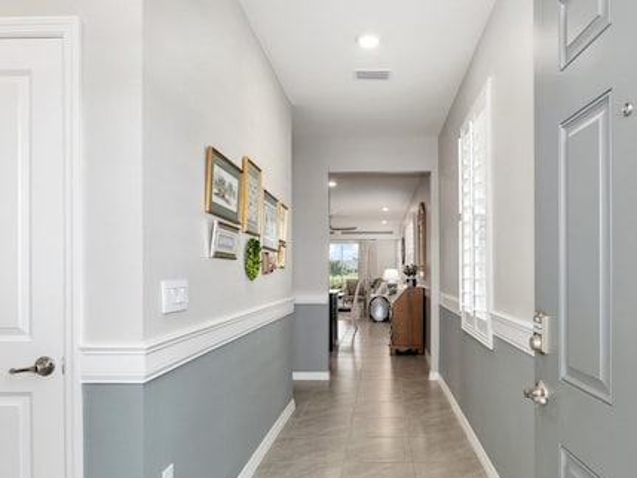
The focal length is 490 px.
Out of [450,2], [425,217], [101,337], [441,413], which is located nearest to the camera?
[101,337]

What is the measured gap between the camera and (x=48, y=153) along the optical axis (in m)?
1.71

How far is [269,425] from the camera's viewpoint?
3.26 m

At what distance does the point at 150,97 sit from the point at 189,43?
17.1 inches

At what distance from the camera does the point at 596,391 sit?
90 cm

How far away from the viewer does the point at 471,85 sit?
127 inches

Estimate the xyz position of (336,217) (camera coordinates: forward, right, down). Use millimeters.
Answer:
(11916, 469, -502)

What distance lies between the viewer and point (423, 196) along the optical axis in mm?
6324

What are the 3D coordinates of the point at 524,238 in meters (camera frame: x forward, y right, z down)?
(1.98, 0.87, 0.00)

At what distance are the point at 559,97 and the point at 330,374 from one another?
15.4ft

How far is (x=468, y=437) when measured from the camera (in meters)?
3.21

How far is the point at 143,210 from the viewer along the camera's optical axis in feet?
5.38

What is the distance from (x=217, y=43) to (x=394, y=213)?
28.5ft

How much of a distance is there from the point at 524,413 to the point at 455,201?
82.9 inches

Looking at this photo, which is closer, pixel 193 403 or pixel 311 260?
pixel 193 403

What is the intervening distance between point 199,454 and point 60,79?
4.85 feet

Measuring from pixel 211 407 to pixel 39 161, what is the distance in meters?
1.18

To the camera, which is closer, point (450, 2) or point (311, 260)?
point (450, 2)

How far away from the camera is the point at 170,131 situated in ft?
6.07

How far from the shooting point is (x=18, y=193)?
1716 mm

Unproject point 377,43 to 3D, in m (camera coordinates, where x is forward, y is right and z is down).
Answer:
(3.07, 0.38, -1.19)

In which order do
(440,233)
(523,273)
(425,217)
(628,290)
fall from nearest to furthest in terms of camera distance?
(628,290) → (523,273) → (440,233) → (425,217)

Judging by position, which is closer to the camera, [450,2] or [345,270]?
[450,2]
